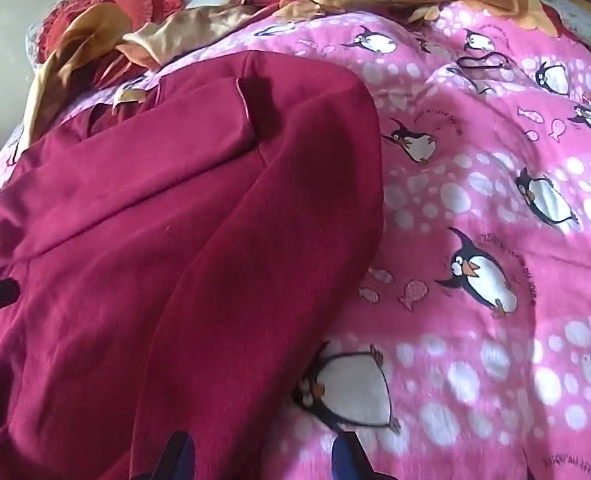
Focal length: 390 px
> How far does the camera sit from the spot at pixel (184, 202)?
around 286 mm
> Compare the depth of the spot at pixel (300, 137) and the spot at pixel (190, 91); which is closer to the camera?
the spot at pixel (300, 137)
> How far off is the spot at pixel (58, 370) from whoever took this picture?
around 227 mm
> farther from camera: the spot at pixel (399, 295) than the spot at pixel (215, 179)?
no
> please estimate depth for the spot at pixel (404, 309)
around 210 mm
